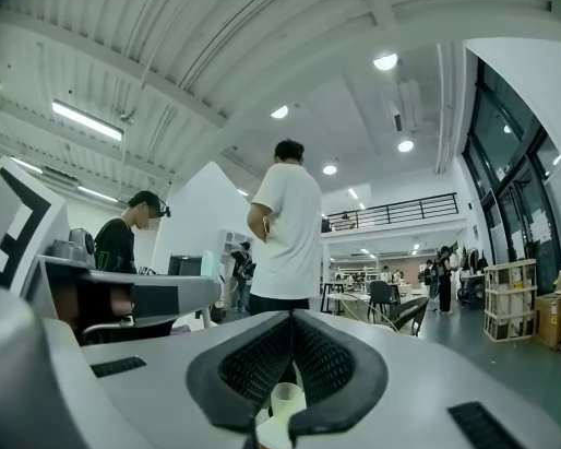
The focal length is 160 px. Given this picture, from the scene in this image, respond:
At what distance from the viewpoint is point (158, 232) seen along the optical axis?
2423 mm

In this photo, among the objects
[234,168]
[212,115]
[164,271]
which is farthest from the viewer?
[234,168]

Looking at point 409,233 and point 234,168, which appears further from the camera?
point 234,168

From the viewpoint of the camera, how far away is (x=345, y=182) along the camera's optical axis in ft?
21.713

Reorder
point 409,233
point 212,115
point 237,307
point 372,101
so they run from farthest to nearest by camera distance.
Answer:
point 409,233 → point 372,101 → point 237,307 → point 212,115

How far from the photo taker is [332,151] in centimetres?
588.8

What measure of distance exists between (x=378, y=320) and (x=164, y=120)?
4.924m

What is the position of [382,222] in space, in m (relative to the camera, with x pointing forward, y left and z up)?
(5.541, -3.846, 0.095)

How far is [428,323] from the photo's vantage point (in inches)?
81.72

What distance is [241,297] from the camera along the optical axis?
9.508 ft

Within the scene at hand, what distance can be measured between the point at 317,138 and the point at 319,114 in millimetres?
990

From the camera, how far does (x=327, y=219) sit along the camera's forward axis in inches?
282.95

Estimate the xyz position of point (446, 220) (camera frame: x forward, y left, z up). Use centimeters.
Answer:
(389.8, -545.5, 17.4)

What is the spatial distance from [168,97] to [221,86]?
55.7 cm

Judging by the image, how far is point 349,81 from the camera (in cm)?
333.2

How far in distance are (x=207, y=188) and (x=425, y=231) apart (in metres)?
6.605

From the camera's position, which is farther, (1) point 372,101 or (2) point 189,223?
(1) point 372,101

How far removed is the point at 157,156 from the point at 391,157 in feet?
23.865

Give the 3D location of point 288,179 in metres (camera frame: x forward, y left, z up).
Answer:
(0.810, -0.039, 0.225)

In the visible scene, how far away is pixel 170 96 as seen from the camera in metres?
1.289

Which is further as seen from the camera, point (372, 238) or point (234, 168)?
point (234, 168)

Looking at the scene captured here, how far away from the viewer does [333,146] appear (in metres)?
5.673

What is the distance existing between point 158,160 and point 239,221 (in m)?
2.429
